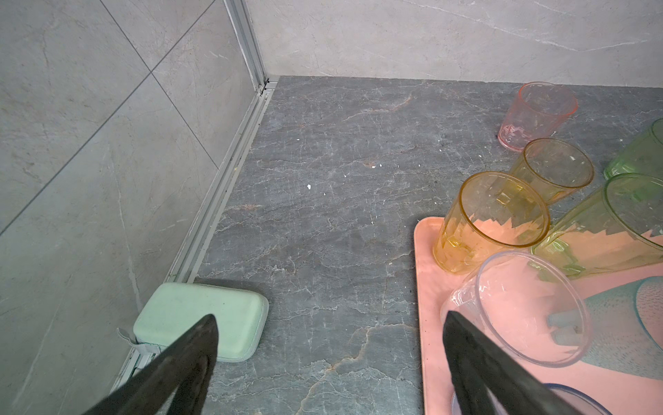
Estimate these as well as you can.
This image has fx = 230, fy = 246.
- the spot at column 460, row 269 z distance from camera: 31.9 centimeters.
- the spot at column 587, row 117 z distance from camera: 47.0 centimeters.
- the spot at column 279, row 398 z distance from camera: 29.3 centimeters.
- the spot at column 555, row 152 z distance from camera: 34.3 centimeters.
